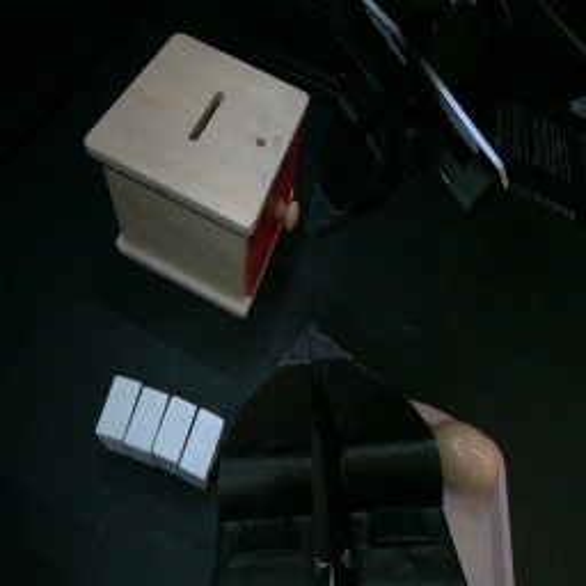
**Question:** Can you see whether the spot at pixel x=410, y=266 or the box near x=202, y=156 is farther from the camera?
**Answer:** The spot at pixel x=410, y=266 is further away.

**Question:** how far away is the spot at pixel x=188, y=241 from the camera in this shot
Measure in centimeters.
**Answer:** About 32.8 cm from the camera.

**Question:** Is the spot at pixel x=209, y=175 farther from the camera than the spot at pixel x=120, y=262?
**Answer:** no

**Question:** For this image, determine the depth of the spot at pixel x=287, y=241. Measure in centimeters.
**Answer:** The spot at pixel x=287, y=241 sits about 42.3 cm away.

**Question:** The spot at pixel x=35, y=165 — depth in centimeters?
**Answer:** I'd say 40.7 cm.

**Question:** Compute the depth of the spot at pixel x=170, y=355 in camera coordinates. Measure in centimeters.
**Answer:** Maybe 34.3 cm.

